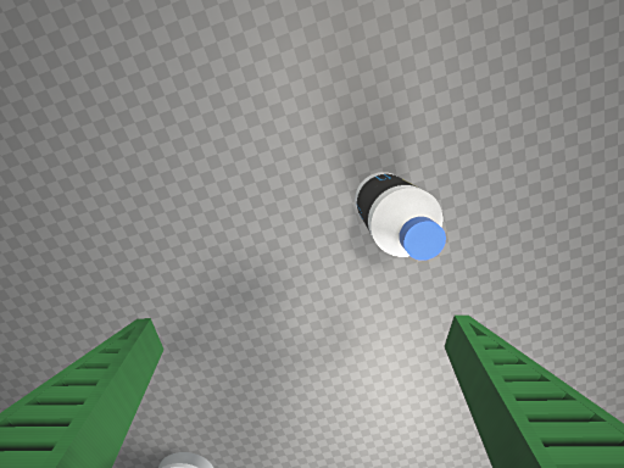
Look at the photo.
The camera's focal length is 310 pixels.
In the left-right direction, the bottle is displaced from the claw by 7 cm to the right.
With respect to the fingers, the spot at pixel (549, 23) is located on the right.
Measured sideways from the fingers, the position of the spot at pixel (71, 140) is 26 cm to the left.
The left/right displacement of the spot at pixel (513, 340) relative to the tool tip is 28 cm to the right.
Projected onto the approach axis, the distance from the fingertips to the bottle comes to 13 cm.
